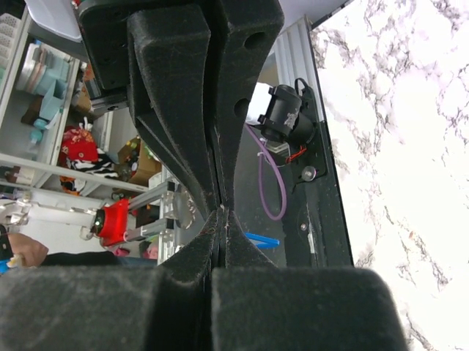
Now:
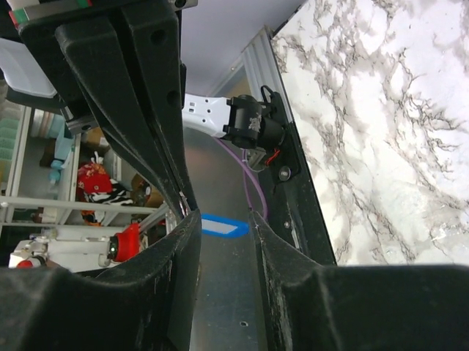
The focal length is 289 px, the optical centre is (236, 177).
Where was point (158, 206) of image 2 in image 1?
[145, 185]
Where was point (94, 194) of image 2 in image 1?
[77, 162]
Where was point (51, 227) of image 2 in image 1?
[25, 188]
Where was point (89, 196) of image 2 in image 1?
[72, 162]
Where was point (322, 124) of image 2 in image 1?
[359, 129]
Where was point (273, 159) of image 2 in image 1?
[297, 157]
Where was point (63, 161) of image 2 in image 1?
[48, 121]
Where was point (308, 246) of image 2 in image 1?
[325, 252]
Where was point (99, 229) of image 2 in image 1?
[77, 198]
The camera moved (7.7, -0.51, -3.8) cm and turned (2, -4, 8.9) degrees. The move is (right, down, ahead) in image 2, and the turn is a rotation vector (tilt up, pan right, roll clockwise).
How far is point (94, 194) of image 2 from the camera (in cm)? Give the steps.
In image 1: (77, 162)
Lens distortion: small
Corrected for the turn = (77, 162) rotated by (-2, 4, -8.9) degrees = (103, 195)
Parallax in x = 103 - 94 = 9 px, too small to triangulate
Depth by eye ≈ 199.2 cm
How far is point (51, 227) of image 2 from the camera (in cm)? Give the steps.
In image 1: (25, 188)
Lens distortion: small
Corrected for the turn = (25, 188) rotated by (-2, 4, -8.9) degrees = (58, 227)
Parallax in x = 58 - 51 = 7 px, too small to triangulate
Depth by eye ≈ 211.0 cm
